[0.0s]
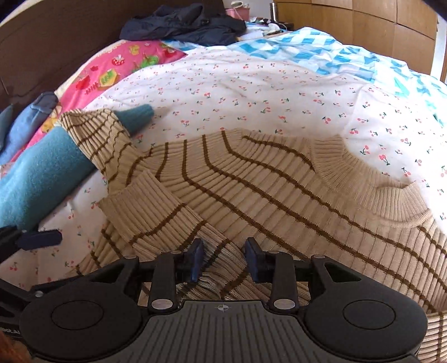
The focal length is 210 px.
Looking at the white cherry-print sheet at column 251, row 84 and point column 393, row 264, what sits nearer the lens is point column 393, row 264.
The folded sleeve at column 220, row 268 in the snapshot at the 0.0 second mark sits 0.150m from the camera.
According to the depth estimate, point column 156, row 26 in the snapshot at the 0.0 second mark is 0.541m from the camera.
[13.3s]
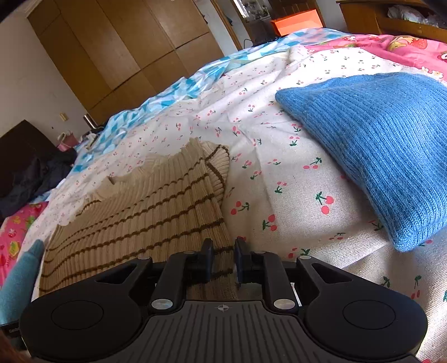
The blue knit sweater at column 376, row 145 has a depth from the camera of 0.103m.
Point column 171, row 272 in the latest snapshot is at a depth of 0.074m.
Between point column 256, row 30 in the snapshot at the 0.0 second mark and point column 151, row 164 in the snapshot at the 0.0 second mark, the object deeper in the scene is point column 256, row 30 in the snapshot at the 0.0 second mark.
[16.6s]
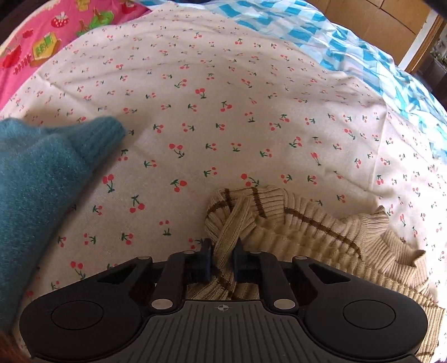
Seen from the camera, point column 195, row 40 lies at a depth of 0.300m.
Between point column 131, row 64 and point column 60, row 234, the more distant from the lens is point column 131, row 64.
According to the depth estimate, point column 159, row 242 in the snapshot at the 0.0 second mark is 0.164m from the camera.
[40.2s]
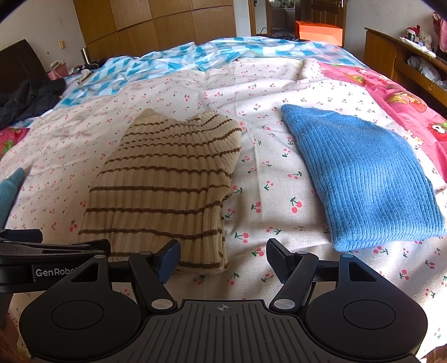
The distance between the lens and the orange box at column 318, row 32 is 0.759m.
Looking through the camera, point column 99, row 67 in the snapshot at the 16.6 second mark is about 0.240m away.
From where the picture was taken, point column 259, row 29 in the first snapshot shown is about 0.842m away.
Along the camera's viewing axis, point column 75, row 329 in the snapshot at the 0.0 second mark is 0.036m out.
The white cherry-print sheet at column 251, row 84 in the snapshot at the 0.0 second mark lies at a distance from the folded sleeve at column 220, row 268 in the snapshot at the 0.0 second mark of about 0.362m.
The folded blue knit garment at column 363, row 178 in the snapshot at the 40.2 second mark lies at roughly 0.179m from the camera.
